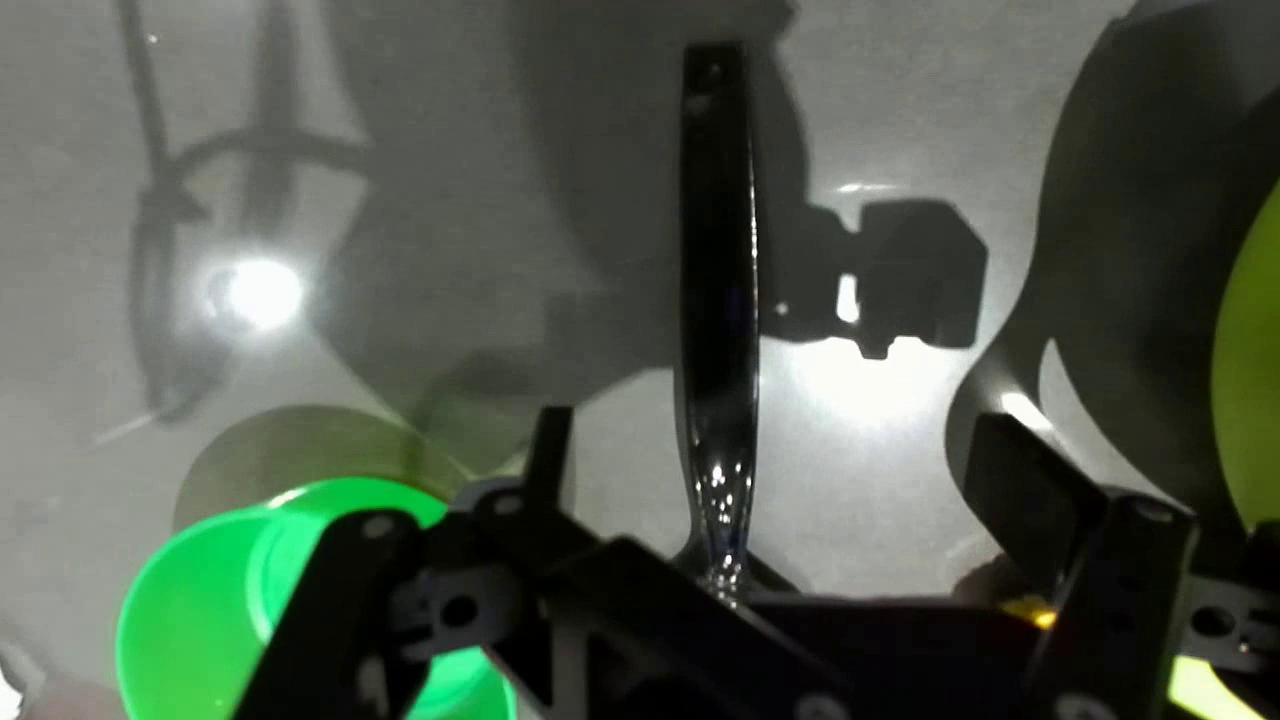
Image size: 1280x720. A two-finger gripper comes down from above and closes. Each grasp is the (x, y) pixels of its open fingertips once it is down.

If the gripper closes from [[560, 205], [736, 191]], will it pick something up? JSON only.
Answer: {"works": false, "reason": "slips"}

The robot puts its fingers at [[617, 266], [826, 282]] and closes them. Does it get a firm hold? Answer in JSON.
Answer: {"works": true}

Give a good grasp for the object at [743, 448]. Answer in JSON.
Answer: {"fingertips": [[644, 347], [798, 344]]}

